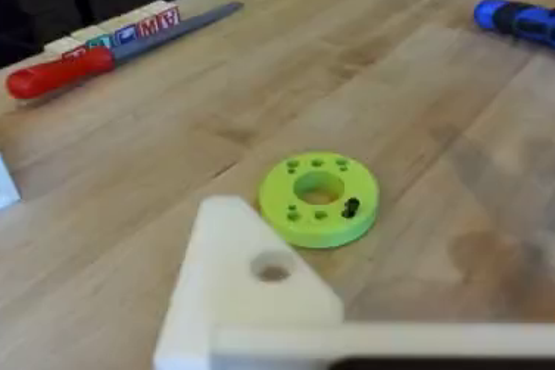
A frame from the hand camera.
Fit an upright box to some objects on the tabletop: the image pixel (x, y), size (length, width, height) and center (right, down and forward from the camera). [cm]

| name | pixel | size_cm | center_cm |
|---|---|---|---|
| lime green plastic disc | [314, 199] | [8.4, 8.4, 2.5] | [3.1, 1.2, 39.8] |

